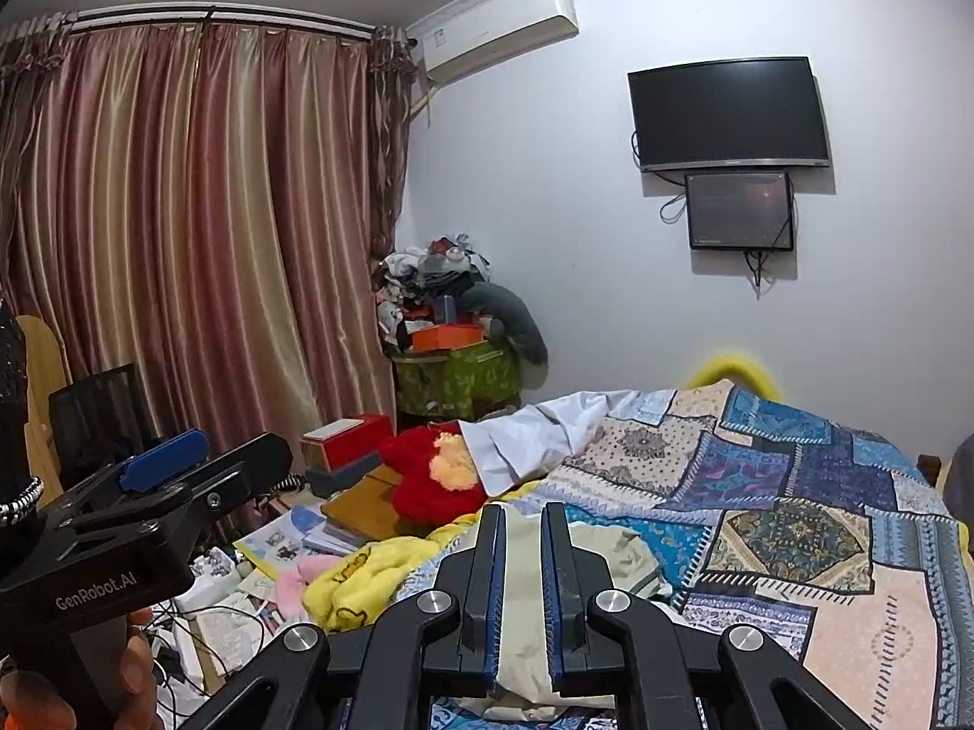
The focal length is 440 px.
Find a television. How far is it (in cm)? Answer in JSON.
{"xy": [722, 112], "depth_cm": 124.5}
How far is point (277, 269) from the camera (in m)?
1.680
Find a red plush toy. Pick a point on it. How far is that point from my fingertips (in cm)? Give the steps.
Where the fingertips would meet: at (529, 521), depth ~ 12.9 cm
Red plush toy: at (438, 487), depth ~ 82.6 cm
Ahead = object depth - fingertip depth = 82.6 - 12.9 = 69.7 cm
Right of the fingertips ~ -16.9 cm
Down from the fingertips ~ 13.1 cm
Total distance = sqrt(ahead**2 + right**2 + down**2) = sqrt(69.7**2 + (-16.9)**2 + 13.1**2) = 72.9 cm
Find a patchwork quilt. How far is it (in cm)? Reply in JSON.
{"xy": [781, 519], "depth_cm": 54.3}
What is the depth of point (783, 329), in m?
1.445
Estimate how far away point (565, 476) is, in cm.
83.4
